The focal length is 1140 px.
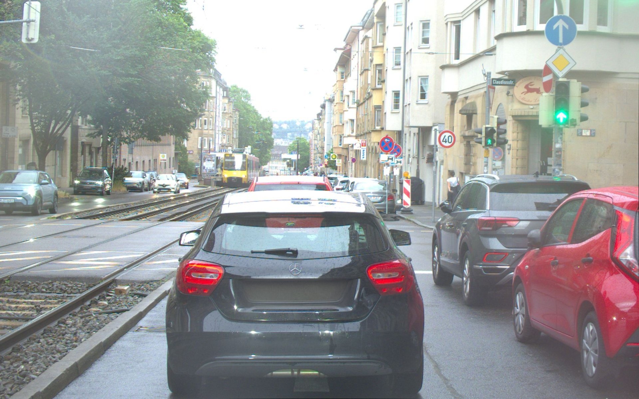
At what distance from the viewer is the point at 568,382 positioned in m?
8.55

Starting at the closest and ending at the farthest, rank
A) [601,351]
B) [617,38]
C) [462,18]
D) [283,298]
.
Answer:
[283,298] < [601,351] < [617,38] < [462,18]

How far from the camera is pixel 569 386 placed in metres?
8.45

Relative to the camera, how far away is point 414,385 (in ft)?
24.1

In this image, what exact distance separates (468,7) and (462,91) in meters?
3.42

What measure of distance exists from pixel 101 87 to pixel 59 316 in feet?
139

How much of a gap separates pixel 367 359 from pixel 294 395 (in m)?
0.60

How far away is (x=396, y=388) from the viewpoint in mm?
7828

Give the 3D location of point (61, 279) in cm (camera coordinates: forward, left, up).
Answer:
(1588, 357, -116)

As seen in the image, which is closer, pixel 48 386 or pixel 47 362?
pixel 48 386

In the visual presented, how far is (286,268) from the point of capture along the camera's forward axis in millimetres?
7350

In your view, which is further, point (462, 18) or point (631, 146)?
point (462, 18)

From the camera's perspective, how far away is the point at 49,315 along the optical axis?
13150mm

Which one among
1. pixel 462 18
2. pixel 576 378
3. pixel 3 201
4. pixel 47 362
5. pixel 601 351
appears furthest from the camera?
pixel 462 18

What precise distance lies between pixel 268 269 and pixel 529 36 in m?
27.3

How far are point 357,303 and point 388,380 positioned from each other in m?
0.54

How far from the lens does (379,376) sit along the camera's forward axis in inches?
288

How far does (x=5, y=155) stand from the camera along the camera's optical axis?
2450 inches

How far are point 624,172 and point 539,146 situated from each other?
104 inches

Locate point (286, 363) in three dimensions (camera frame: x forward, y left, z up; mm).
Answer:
(7253, 195, -1064)

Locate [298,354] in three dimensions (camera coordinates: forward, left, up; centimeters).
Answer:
(730, 12, -101)

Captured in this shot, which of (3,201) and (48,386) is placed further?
(3,201)

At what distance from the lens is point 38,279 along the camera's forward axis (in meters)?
15.9
